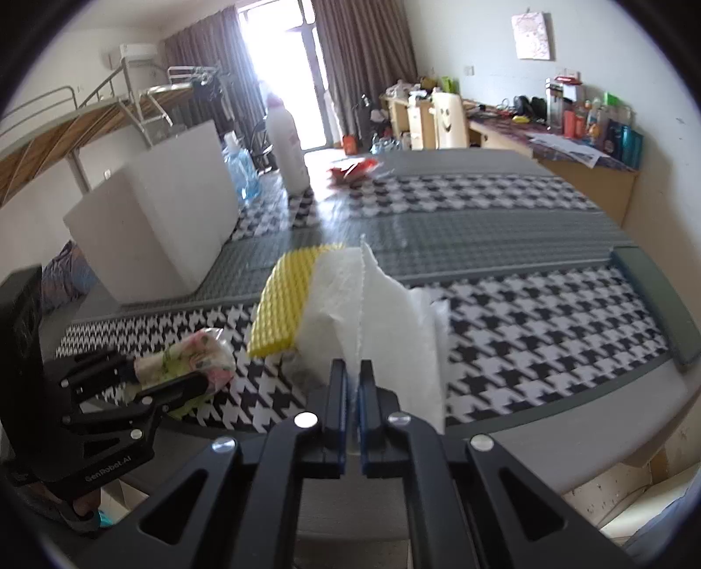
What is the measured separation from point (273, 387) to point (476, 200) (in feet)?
1.023

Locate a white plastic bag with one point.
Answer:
[394,315]

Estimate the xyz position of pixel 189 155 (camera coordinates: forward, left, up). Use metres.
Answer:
(0.230, 0.182, 0.161)

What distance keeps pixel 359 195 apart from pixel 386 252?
144 millimetres

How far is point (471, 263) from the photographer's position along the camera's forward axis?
22.0 centimetres

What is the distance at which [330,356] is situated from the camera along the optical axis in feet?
0.432

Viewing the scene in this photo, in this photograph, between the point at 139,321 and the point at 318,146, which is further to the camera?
the point at 318,146

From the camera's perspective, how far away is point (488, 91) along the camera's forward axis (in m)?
1.282

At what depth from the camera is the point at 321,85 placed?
110.18 inches

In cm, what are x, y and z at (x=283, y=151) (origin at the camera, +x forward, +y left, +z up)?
(34.5, 10.0, 21.6)

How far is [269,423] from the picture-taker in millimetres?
149

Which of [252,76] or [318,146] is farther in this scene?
[318,146]

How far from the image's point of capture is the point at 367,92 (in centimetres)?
277.2

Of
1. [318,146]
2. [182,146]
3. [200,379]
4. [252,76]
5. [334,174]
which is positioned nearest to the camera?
[200,379]

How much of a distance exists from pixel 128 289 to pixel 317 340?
0.288m

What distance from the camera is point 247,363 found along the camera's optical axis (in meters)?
0.185

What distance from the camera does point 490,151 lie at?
459mm

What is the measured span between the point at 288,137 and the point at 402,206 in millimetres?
198
